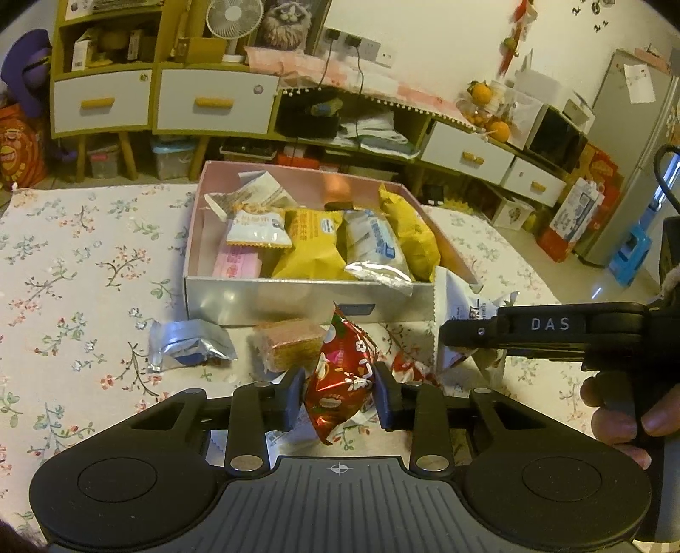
camera-to-spot at (196, 323) distance:
19.9 cm.
more distant of the upright red foil snack packet at (340, 379) / the floral tablecloth at (77, 272):
The floral tablecloth.
point-to-point distance the upright red foil snack packet at (340, 379)–the floral tablecloth at (77, 272):
25.5 cm.
the spot at (169, 322) z distance from camera:
21.4 cm.
the spot at (316, 255) camera depth:
24.1 cm.
the spot at (525, 163) depth (from camera):
119.0 cm.
Euclidean the spot at (510, 423)–the spot at (145, 372):
20.7 cm.
